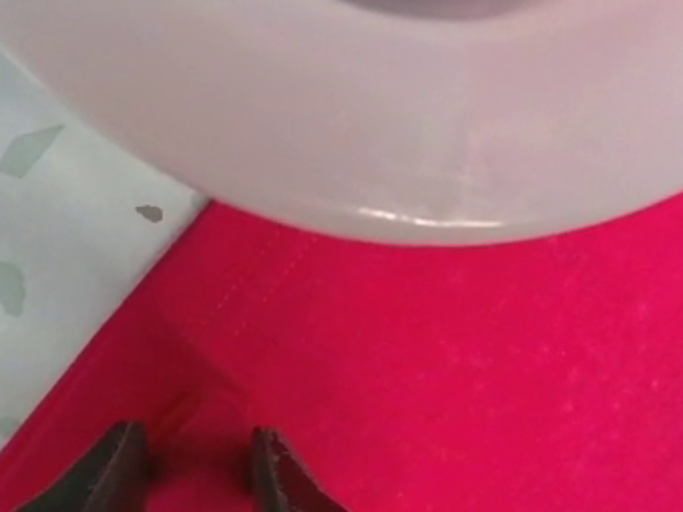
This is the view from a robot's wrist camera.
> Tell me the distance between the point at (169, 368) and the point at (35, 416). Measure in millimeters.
29 millimeters
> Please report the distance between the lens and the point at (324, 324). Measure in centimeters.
16.1 centimeters
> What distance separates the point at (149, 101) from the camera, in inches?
1.8 inches
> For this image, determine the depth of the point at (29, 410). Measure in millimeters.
148 millimeters
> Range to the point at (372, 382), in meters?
0.166 meters
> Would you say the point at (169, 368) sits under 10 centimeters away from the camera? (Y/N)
N
